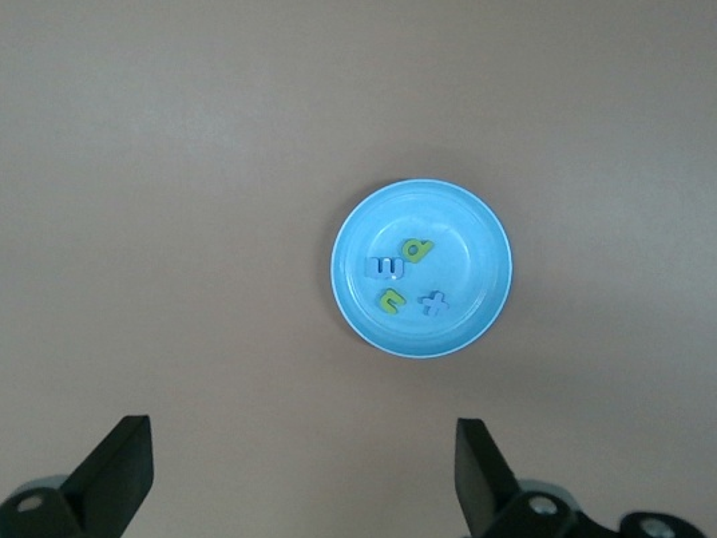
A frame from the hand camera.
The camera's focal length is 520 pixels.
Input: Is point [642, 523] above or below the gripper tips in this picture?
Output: below
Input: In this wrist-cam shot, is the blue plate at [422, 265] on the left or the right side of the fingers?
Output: right
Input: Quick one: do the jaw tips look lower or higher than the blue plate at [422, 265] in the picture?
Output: lower
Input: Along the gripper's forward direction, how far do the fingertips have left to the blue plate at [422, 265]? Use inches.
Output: 17.1 in
